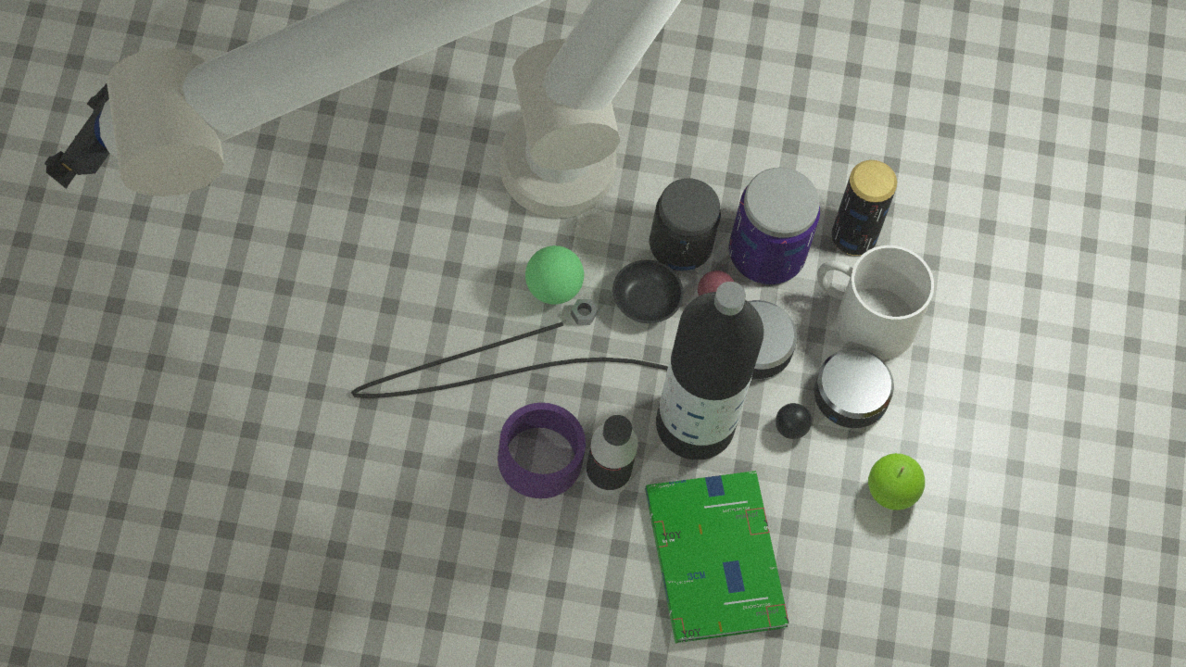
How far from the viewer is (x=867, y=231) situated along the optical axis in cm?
310.1

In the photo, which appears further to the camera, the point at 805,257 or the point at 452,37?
the point at 805,257

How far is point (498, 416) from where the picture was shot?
3031mm

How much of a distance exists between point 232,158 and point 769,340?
64.5cm

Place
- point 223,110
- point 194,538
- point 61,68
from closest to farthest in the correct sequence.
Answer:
point 223,110 < point 194,538 < point 61,68

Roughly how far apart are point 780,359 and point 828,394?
0.07 m

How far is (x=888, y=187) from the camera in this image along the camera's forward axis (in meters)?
3.04

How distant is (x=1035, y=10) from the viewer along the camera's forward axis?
10.913 feet

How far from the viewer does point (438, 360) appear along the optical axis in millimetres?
3050

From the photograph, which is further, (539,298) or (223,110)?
(539,298)

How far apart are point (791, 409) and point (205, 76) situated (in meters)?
0.76

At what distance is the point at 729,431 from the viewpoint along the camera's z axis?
2.99 meters

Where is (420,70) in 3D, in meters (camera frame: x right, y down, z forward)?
(-0.201, -0.305, 3.219)

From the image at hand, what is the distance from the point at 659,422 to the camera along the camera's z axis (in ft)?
9.91

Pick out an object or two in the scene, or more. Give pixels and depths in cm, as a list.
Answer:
- jar (775,226): 302.3 cm

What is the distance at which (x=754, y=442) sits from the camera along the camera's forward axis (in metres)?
3.04

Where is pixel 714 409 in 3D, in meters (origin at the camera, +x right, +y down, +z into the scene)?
(0.128, 0.080, 2.911)

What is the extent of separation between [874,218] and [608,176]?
1.002 feet
